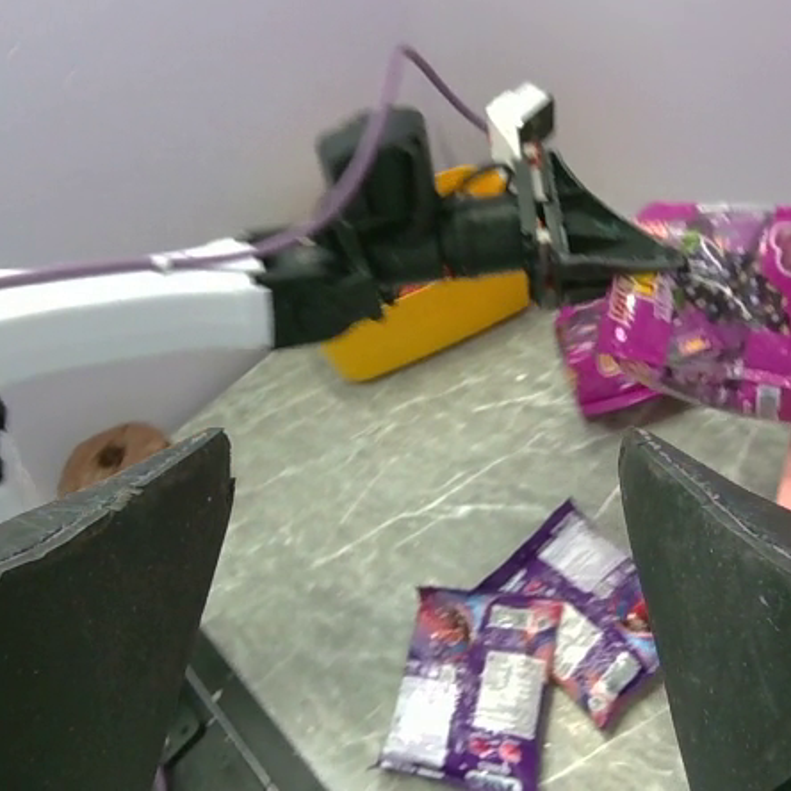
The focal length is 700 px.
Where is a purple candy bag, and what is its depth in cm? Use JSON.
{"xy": [480, 656], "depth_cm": 58.7}
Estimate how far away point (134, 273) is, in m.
0.43
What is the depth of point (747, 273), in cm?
43.8
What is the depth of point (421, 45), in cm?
97.4
